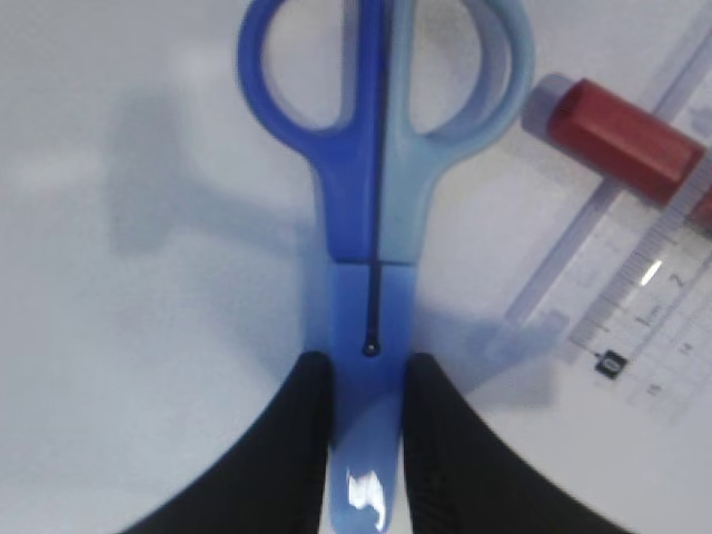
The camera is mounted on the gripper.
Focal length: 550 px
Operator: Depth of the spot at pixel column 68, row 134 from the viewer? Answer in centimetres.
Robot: about 10.3 centimetres
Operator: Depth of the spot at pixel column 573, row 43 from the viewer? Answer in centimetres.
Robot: about 10.1 centimetres
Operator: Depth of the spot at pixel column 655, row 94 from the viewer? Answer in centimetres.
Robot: about 10.3 centimetres
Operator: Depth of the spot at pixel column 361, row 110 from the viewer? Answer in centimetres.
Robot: about 10.0 centimetres
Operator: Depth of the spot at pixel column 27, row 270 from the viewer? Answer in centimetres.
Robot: about 11.0 centimetres
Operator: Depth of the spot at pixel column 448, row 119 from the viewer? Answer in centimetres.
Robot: about 10.4 centimetres
